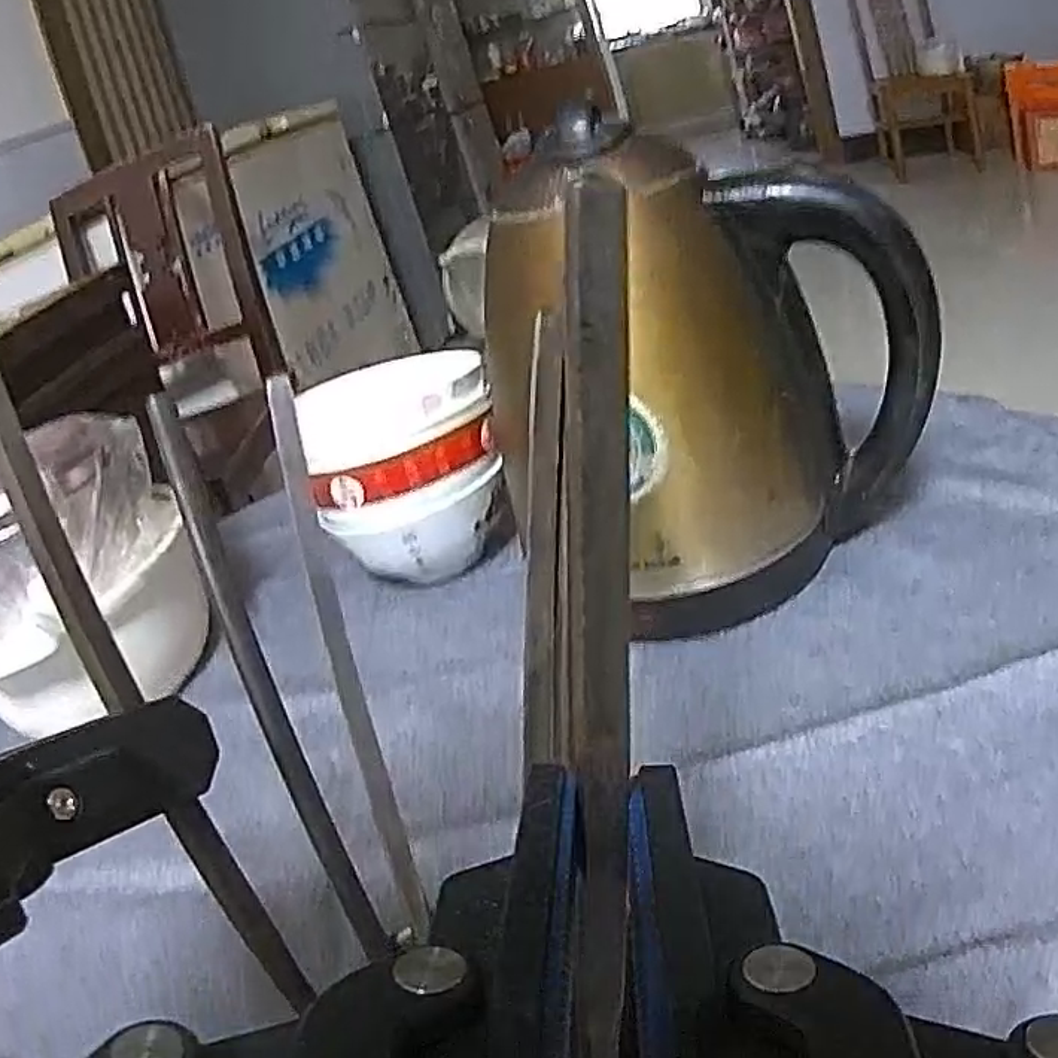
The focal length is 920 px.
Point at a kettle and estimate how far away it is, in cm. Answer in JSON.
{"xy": [742, 470], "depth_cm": 38.3}
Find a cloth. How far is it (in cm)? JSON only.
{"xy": [1017, 765], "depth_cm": 30.2}
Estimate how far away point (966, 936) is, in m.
0.253
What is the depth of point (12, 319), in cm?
73.5
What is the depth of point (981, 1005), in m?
0.230
